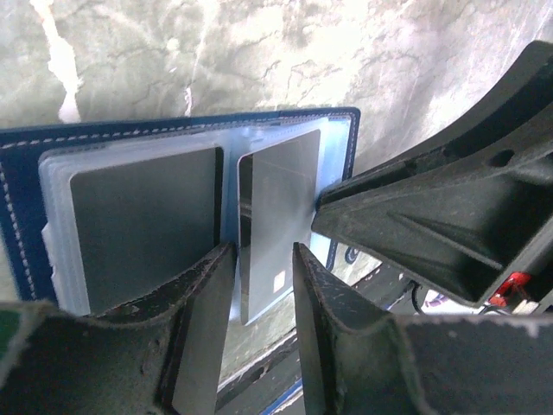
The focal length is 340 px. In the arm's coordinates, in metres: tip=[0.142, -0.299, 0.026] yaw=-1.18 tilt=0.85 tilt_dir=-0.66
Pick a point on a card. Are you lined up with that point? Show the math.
Card: at (281, 198)
Spot straight below the gripper: (265, 244)
Gap right in the picture ~ 0.011 m
Gap up in the picture ~ 0.021 m
Picture right, in the arm's axes = (cos(yaw), sin(yaw)) = (cos(-1.18), sin(-1.18)) = (0.381, -0.925)
Picture up, in the arm's axes = (-sin(yaw), cos(yaw)) = (0.925, 0.381)
Move = gap right * picture right + gap up * picture up = 0.011 * (0.381, -0.925) + 0.021 * (0.925, 0.381) = (0.024, -0.002) m
New position = tip + move = (0.142, -0.299) + (0.024, -0.002) = (0.166, -0.301) m
Length of the move = sqrt(0.024**2 + (-0.002)**2) = 0.024 m
Lined up (within 0.02 m)? 0.024 >= 0.02, so no
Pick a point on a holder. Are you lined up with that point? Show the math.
Holder: at (173, 129)
Spot straight below the gripper: (265, 244)
Gap right in the picture ~ -0.031 m
Gap up in the picture ~ 0.057 m
Picture right, in the arm's axes = (cos(yaw), sin(yaw)) = (cos(-1.18), sin(-1.18)) = (0.381, -0.925)
Picture up, in the arm's axes = (-sin(yaw), cos(yaw)) = (0.925, 0.381)
Move = gap right * picture right + gap up * picture up = -0.031 * (0.381, -0.925) + 0.057 * (0.925, 0.381) = (0.041, 0.050) m
New position = tip + move = (0.142, -0.299) + (0.041, 0.050) = (0.183, -0.249) m
Length of the move = sqrt(0.041**2 + 0.050**2) = 0.065 m
Lined up (within 0.02 m)? 0.065 >= 0.02, so no
